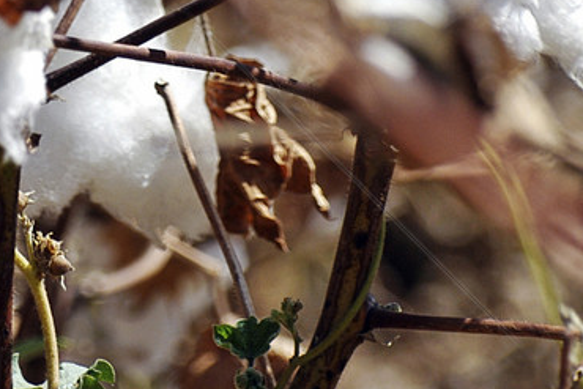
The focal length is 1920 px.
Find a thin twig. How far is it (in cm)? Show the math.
Position in the image: (207, 202)
Endpoints: (159, 81), (252, 318)
Size in the image = √((252 − 159)² + (318 − 81)²) = 255 px
Real size ≈ 5.8 cm
Distance = focal length × real size ÷ size in the image = 1920 × 5.8 ÷ 255 = 43.7 cm
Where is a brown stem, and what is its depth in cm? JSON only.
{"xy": [319, 356], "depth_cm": 40.8}
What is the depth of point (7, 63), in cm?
33.2
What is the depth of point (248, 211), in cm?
46.3
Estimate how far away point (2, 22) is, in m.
0.328
